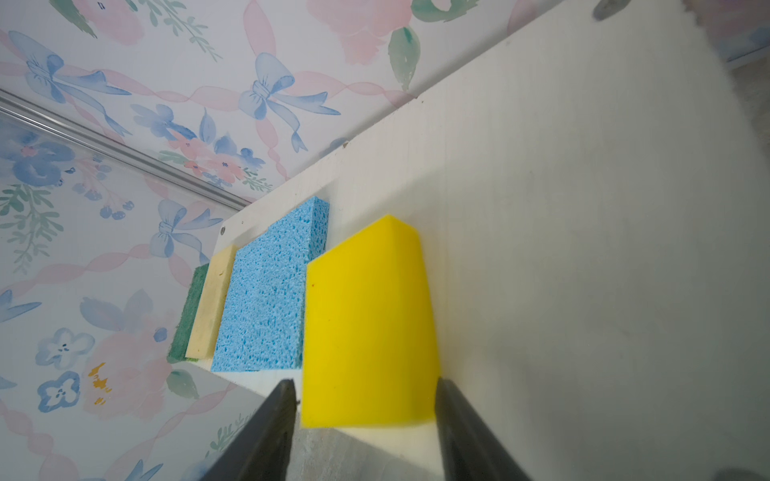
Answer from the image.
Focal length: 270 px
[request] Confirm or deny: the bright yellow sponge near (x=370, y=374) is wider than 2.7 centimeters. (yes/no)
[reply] Yes
